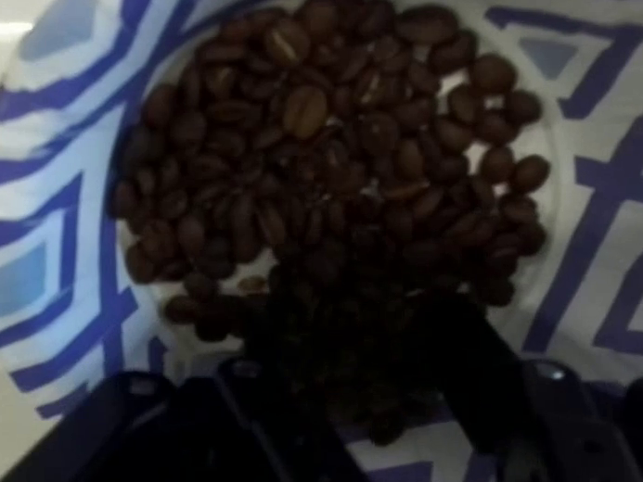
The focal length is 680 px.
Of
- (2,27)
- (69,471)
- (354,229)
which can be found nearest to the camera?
(69,471)

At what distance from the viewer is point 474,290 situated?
172 mm

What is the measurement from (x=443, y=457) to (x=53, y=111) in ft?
0.40

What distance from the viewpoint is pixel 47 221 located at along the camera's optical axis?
12.2cm

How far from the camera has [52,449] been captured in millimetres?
96

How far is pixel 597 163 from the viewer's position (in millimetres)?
158

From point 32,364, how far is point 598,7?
12.3cm

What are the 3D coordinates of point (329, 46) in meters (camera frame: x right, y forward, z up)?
(0.001, 0.141, 0.039)

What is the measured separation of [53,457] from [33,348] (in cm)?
3.8

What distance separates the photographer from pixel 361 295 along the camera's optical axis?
165 mm

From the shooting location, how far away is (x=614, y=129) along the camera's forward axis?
0.15 meters

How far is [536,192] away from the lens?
16.7cm

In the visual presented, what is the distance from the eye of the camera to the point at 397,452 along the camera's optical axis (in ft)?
0.56

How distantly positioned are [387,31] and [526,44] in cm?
2.9

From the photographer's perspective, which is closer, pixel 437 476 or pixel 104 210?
pixel 104 210

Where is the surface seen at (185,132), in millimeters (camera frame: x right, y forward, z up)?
(-28, 139, 23)

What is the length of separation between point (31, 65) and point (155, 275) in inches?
2.48

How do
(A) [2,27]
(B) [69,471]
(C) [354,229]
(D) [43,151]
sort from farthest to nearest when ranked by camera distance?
(C) [354,229] → (A) [2,27] → (D) [43,151] → (B) [69,471]

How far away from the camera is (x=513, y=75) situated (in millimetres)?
153

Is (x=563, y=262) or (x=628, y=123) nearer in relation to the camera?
(x=628, y=123)

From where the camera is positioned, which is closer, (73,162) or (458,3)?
(73,162)

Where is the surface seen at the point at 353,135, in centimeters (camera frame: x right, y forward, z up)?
(0.6, 14.8, 2.2)
